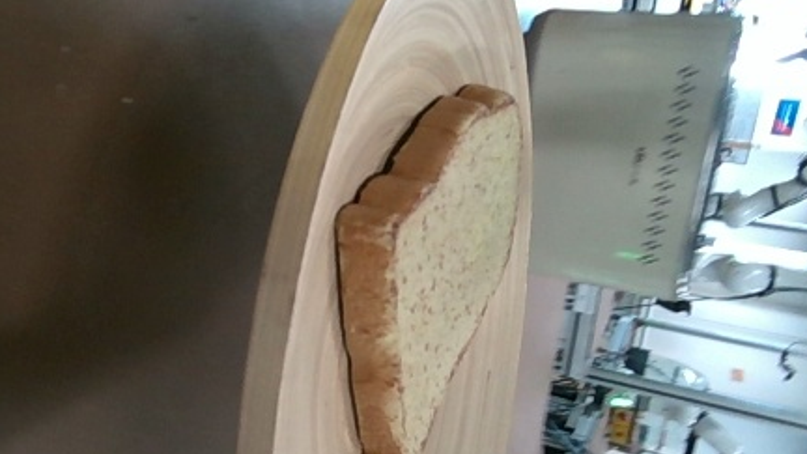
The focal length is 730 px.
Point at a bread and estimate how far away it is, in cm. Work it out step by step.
Pixel: (434, 286)
Edge pixels: (351, 396), (490, 87)
Span in pixels = sqrt((490 - 351)**2 + (396 - 87)**2) = 339 px
Physical span ~ 12.8 cm
Distance from the camera = focal length * physical span / span in pixels = 730 * 12.8 / 339 = 27.6 cm
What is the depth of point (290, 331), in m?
0.143
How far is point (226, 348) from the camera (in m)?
0.314
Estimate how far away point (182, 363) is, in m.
0.287
